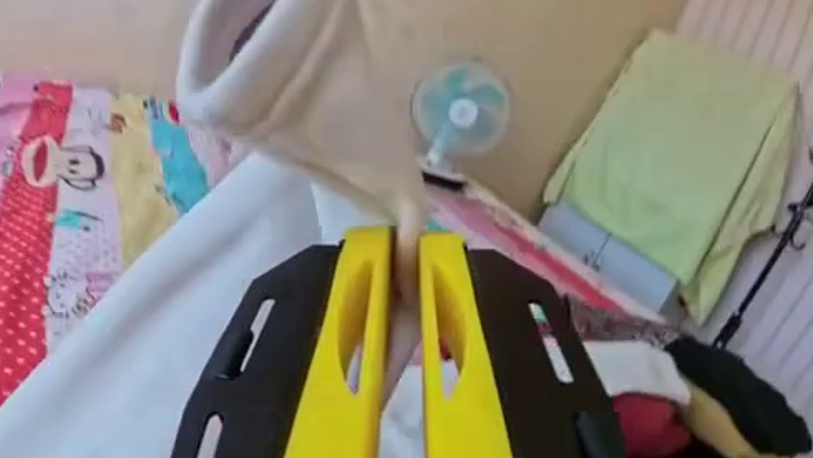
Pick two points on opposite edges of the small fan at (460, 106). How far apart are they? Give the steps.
Physical span ≈ 31.6 cm
Endpoints: (453, 66), (470, 157)
Span in the image = sqrt((470 - 453)^2 + (157 - 66)^2) = 93 px
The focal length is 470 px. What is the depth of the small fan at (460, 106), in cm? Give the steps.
Distance = focal length * physical span / span in the image = 470 * 31.6 / 93 = 159.7 cm
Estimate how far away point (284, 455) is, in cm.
6.9
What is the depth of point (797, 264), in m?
1.824
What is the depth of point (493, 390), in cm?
8.0
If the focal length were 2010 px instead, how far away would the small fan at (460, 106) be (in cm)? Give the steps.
Distance = focal length * physical span / span in the image = 2010 * 31.6 / 93 = 683.0 cm
